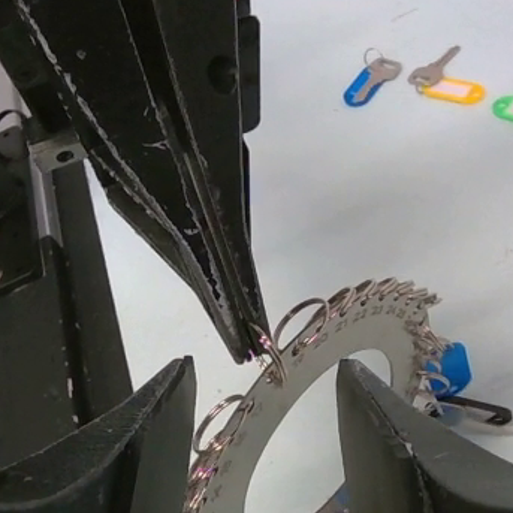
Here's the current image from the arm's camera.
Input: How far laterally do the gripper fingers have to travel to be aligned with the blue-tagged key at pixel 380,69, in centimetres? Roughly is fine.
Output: 9 to the right
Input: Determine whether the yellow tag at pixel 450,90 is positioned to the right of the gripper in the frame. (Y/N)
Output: Y
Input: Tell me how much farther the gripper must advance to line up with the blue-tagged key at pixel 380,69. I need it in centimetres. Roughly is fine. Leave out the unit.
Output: 37
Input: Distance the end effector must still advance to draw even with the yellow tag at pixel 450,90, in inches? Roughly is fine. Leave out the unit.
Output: 13
